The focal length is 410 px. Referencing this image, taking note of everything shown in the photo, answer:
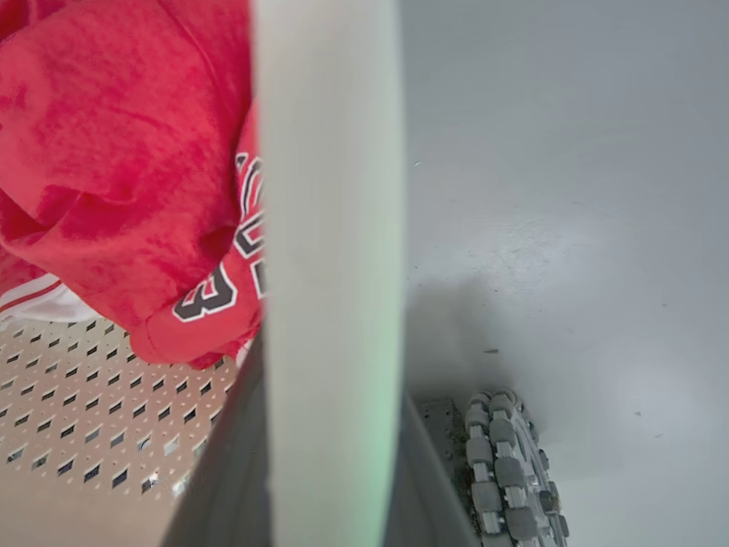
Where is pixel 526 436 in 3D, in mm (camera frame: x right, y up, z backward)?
(145, -148, -395)

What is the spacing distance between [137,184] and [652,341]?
1.403 ft

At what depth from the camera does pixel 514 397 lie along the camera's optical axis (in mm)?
425

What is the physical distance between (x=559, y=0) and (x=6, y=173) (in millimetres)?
341

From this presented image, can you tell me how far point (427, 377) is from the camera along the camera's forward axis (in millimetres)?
456

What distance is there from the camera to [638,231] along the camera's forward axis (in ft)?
1.136

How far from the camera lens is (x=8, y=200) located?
14.6cm

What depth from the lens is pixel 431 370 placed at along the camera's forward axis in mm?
450

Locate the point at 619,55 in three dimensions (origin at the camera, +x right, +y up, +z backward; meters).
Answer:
(0.175, 0.151, -0.295)

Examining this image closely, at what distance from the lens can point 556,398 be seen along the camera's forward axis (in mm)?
437

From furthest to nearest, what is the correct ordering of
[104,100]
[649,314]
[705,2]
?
[649,314]
[705,2]
[104,100]

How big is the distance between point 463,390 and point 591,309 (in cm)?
14.9

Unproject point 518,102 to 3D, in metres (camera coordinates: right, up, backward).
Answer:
(0.114, 0.128, -0.315)

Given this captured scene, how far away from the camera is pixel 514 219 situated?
0.361 m

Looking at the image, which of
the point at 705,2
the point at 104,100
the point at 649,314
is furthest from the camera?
the point at 649,314

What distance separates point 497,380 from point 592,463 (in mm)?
152

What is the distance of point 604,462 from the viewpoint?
47.1cm

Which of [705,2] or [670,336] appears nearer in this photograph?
[705,2]

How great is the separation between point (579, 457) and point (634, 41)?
40.4 cm

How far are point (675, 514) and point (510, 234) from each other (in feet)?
1.298

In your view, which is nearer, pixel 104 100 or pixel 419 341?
pixel 104 100

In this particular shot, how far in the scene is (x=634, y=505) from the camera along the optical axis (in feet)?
1.628

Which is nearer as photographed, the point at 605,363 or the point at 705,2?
the point at 705,2
